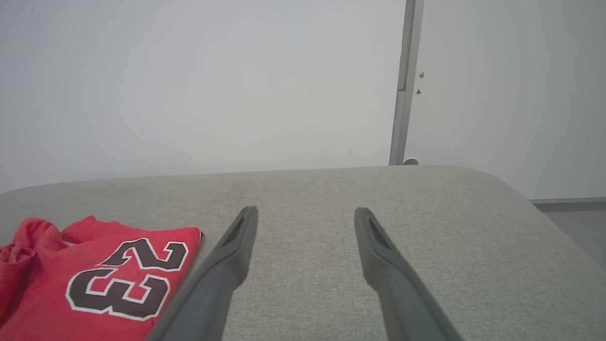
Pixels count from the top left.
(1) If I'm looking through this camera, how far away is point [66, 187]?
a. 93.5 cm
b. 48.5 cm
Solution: b. 48.5 cm
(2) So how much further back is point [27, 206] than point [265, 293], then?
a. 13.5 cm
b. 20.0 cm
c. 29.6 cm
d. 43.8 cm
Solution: b. 20.0 cm
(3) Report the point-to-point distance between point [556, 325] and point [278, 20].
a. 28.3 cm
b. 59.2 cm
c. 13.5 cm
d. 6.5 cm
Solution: b. 59.2 cm
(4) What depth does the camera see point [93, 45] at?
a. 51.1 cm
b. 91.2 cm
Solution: a. 51.1 cm
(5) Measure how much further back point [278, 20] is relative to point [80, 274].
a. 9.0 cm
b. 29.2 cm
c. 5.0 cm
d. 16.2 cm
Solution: b. 29.2 cm
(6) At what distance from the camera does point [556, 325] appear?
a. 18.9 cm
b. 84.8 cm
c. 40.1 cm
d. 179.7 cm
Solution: a. 18.9 cm
